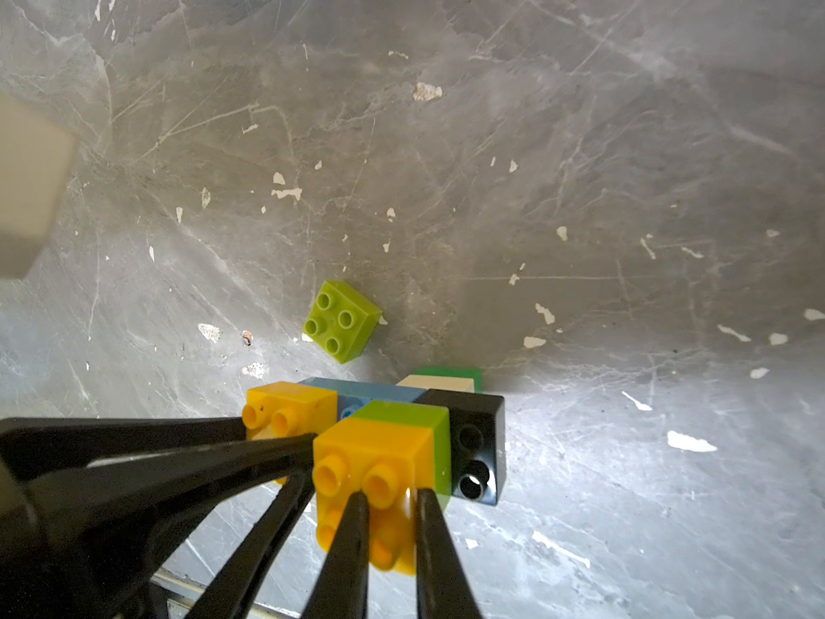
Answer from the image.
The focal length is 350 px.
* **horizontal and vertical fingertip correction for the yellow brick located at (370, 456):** 5 millimeters to the left, then 20 millimeters up
